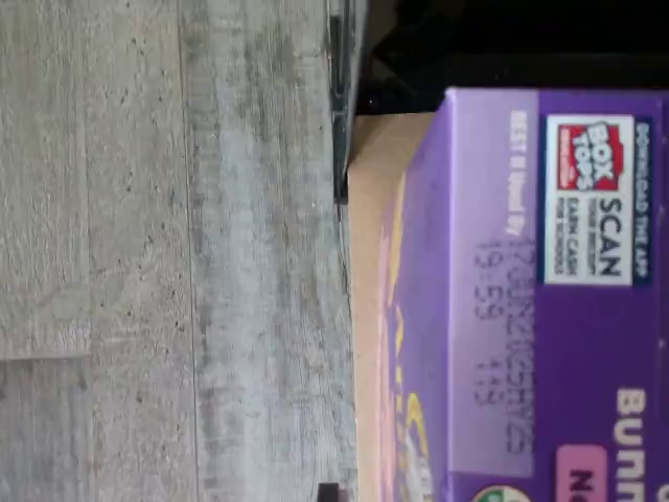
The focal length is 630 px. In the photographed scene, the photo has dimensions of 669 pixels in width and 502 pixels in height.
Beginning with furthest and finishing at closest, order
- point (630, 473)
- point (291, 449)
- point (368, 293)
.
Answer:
point (291, 449)
point (368, 293)
point (630, 473)

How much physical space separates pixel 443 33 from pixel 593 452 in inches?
6.78

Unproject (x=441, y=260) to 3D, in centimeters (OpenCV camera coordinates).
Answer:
(1.6, 0.0, 10.1)

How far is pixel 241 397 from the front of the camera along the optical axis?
361mm

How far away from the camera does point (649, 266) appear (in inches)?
3.61

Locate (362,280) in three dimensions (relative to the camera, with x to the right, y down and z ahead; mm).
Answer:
(9, 9, 293)

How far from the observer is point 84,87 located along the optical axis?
1.198 feet

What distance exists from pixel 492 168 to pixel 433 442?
4.6 cm

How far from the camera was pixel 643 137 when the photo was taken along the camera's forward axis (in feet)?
0.303

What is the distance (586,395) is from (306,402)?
28.4 centimetres

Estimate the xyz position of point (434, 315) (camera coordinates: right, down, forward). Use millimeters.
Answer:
(15, 9, 106)

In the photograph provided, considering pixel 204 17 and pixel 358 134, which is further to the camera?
pixel 204 17

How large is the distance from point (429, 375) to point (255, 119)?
287mm

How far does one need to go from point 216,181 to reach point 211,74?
0.204ft

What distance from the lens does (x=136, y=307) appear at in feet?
1.183

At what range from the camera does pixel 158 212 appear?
1.193ft

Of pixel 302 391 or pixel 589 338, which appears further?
pixel 302 391

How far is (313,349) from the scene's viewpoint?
0.364 metres

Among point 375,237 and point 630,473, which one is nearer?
point 630,473

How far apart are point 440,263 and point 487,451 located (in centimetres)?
2.9

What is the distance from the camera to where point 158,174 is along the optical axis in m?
0.365

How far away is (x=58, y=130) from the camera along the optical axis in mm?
363

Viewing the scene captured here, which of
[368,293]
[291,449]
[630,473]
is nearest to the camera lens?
[630,473]
